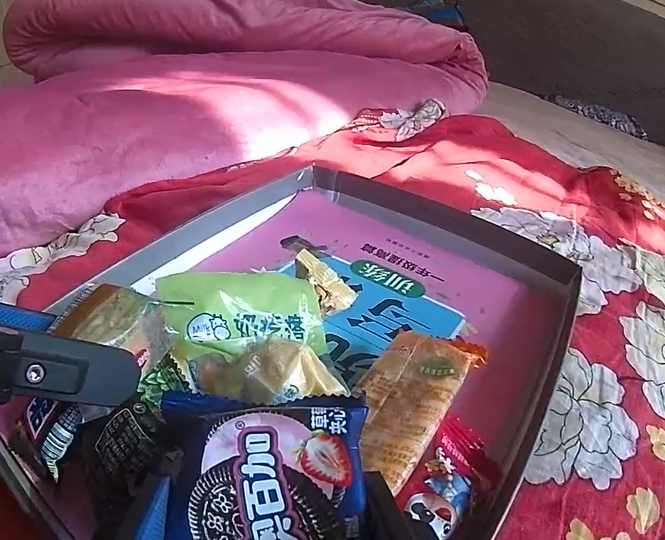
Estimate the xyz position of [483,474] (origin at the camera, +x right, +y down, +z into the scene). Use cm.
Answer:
(6.1, 7.5, 14.8)

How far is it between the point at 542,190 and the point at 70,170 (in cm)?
49.0

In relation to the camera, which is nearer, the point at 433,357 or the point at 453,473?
the point at 453,473

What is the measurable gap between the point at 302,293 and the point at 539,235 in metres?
0.25

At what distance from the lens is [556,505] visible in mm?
150

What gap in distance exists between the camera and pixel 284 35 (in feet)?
2.27

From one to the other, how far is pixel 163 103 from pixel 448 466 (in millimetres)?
404

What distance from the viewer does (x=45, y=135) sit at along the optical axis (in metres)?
0.31

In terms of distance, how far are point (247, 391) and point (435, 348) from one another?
8.1 cm

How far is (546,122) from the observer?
1.01m

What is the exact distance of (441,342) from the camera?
18.3 cm

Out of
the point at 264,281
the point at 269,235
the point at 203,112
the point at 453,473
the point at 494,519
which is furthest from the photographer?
the point at 203,112

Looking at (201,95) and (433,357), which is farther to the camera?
(201,95)

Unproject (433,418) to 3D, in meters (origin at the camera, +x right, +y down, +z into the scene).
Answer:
(0.039, 0.054, 0.154)

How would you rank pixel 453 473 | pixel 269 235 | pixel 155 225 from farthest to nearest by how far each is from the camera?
pixel 155 225
pixel 269 235
pixel 453 473

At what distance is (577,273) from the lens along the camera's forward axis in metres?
0.26

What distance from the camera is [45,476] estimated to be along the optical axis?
0.445 ft

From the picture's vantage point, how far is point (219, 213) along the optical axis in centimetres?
28.8

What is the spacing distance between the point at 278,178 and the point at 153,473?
26.4 cm

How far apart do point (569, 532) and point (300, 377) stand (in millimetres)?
132

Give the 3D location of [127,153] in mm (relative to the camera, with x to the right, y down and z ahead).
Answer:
(-176, -113, 353)

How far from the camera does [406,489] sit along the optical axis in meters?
0.14
